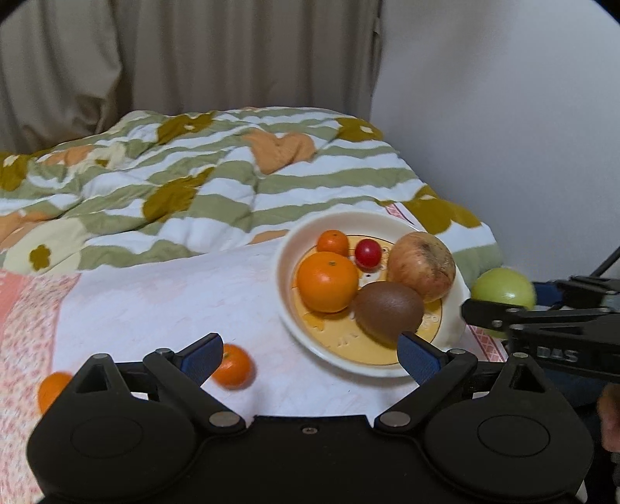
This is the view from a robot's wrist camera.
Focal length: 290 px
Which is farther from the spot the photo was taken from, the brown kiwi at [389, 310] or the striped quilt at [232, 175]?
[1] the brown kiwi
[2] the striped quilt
[2] the striped quilt
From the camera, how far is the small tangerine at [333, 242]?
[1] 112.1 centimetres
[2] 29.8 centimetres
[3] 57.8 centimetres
[2] 29.8 centimetres
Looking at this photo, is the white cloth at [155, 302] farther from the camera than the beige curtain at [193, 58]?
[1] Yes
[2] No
[2] No
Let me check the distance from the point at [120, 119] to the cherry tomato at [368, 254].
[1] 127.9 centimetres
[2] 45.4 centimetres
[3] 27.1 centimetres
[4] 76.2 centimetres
[1] 127.9 centimetres
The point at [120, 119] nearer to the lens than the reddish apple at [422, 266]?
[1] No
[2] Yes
[1] No
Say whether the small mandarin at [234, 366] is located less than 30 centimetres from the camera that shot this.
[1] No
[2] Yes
[2] Yes
